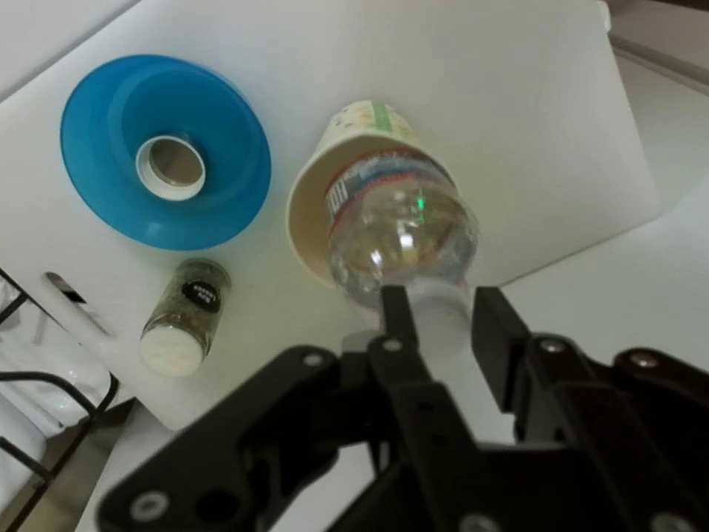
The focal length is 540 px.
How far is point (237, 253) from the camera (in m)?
0.40
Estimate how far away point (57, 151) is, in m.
0.36
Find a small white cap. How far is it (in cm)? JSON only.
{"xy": [183, 193], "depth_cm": 36.2}
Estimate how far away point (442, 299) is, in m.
0.18
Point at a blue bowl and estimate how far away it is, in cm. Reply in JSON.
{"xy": [89, 159], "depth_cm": 32.9}
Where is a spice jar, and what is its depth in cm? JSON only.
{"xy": [190, 295], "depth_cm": 36.1}
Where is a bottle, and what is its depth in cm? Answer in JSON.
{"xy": [403, 232], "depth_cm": 20.3}
